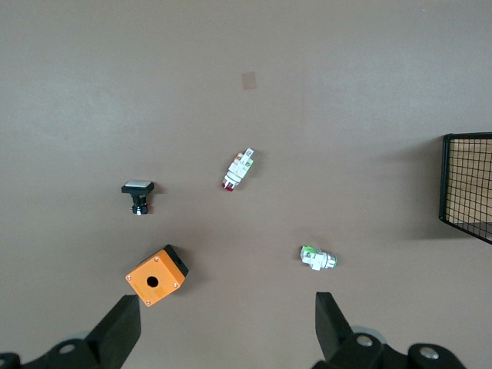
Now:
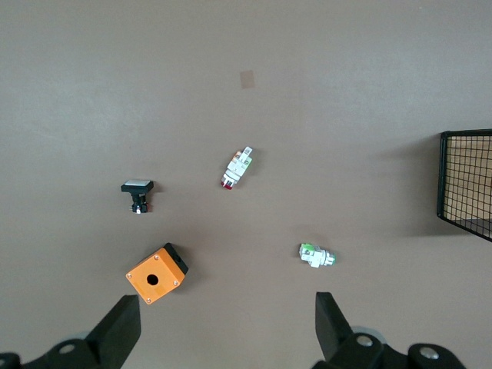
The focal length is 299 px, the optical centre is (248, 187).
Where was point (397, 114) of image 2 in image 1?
[399, 116]
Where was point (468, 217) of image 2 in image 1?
[471, 220]
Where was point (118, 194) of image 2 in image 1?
[118, 195]
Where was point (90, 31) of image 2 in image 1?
[91, 32]
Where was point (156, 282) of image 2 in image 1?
[156, 284]
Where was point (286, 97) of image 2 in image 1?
[288, 98]
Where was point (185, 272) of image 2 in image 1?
[185, 274]
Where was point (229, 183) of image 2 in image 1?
[230, 185]
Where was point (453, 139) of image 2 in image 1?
[456, 142]
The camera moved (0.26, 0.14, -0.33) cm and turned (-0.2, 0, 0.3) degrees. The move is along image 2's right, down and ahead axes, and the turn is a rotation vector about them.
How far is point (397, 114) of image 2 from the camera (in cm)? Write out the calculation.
In image 1: (399, 116)
Lens distortion: small
Without the rotation = (399, 116) rotated by (0.2, 0, -0.3) degrees = (399, 114)
Disparity in x = 399 - 397 = 2 px, too small to triangulate
Estimated depth ≈ 52.5 cm
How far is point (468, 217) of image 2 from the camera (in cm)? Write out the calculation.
In image 1: (471, 220)
Lens distortion: small
Without the rotation = (471, 220) rotated by (0.2, 0, -0.3) degrees = (471, 218)
Disparity in x = 471 - 468 = 3 px, too small to triangulate
Estimated depth ≈ 50.2 cm
